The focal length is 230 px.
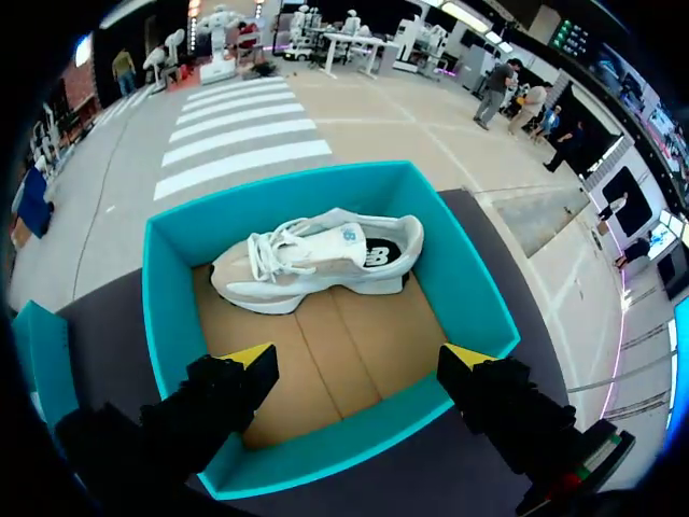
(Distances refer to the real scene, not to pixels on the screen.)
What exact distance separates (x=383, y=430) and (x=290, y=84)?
3.525m

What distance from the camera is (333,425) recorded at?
0.240 meters

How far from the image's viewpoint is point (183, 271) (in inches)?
10.00

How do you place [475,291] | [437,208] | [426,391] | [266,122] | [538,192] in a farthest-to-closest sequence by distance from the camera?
[538,192] > [266,122] > [437,208] > [475,291] > [426,391]

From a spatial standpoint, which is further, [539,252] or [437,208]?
[539,252]

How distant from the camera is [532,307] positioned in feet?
1.437

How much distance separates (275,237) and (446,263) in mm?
234

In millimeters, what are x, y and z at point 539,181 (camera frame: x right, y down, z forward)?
(3173, -1466, 2848)

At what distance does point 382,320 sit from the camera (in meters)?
0.336

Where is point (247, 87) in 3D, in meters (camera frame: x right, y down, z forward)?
(-1.502, -2.369, 2.059)

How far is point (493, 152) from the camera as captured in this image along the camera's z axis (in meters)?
2.643

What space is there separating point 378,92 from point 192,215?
3.519 metres

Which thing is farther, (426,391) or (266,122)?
(266,122)

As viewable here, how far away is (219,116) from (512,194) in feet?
11.298

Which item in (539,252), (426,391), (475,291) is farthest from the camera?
(539,252)

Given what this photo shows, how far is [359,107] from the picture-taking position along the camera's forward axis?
2.213 metres

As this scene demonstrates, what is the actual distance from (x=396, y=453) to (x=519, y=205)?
2.826 m

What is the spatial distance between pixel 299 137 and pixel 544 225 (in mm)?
2976

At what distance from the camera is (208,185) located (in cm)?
123.9

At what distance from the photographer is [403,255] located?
10.91 inches

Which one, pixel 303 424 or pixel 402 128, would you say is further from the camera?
pixel 402 128

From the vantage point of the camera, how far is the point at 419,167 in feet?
6.078

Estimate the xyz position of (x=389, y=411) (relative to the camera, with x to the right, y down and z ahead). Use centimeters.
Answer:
(3.4, 17.0, 22.1)
